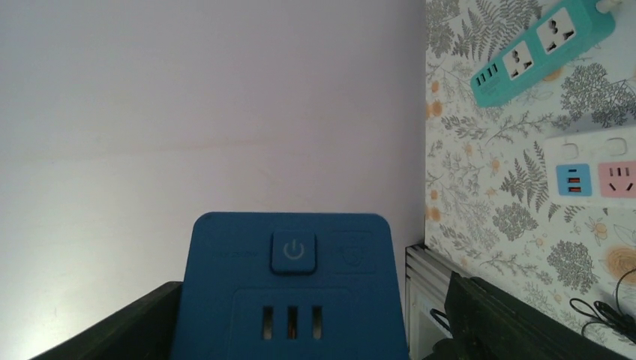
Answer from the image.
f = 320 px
| required lateral move for the teal power strip near (573,28) | right |
| Wrist camera up/down from the gripper axis toward the teal power strip near (573,28) | up |
| gripper tip distance to the white power strip near (590,157) | 36 cm |
